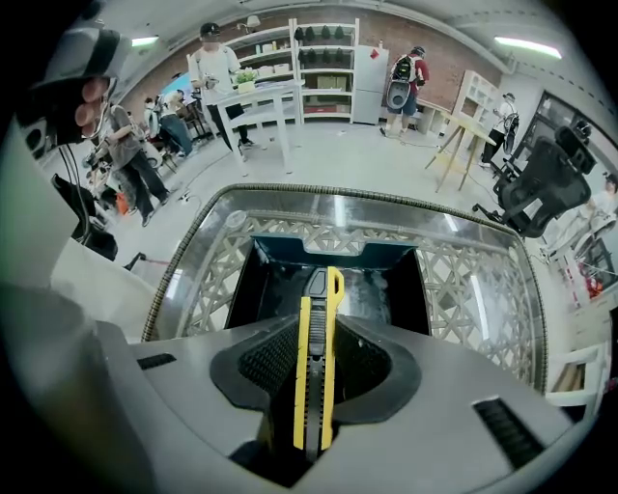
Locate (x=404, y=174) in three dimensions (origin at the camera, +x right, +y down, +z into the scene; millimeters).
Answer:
(963, -764, 1349)

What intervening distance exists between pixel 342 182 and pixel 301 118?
7.071ft

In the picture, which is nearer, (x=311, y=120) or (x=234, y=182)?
(x=234, y=182)

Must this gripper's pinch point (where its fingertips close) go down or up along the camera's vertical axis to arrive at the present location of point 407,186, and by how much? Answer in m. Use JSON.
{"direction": "up", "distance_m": 0.619}

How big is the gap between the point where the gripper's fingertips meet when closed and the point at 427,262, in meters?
0.339

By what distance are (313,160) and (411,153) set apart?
1.446m

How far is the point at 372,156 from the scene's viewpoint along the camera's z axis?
5.069ft

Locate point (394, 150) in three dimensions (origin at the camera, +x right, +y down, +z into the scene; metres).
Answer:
(1.108, -1.325, 1.684)

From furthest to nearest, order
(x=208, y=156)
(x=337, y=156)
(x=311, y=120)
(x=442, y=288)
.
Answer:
(x=311, y=120), (x=208, y=156), (x=337, y=156), (x=442, y=288)

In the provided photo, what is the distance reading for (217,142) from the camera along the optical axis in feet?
7.368

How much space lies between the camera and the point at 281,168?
1433mm

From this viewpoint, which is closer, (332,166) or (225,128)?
(225,128)

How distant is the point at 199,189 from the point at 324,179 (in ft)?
4.660

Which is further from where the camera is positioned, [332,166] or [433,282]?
[332,166]

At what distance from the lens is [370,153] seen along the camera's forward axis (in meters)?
1.587

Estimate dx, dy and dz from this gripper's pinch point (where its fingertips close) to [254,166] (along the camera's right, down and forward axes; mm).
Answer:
(-697, -956, 1389)

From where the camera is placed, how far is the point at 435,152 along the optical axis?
175.9 centimetres

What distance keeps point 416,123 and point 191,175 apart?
445.9 centimetres

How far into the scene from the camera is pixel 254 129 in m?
2.344

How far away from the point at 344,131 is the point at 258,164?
61.87 inches

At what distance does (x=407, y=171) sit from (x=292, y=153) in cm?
137.3

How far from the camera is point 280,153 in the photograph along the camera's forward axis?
63.83 inches

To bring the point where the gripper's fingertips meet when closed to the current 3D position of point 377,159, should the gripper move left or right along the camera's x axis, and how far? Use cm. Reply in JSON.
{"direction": "right", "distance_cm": 73.7}

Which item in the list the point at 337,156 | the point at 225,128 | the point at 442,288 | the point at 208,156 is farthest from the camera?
the point at 208,156

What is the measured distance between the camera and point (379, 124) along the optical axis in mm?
2343

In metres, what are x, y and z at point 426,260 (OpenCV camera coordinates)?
(0.270, 0.041, 0.304)

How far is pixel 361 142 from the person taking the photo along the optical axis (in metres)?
1.791
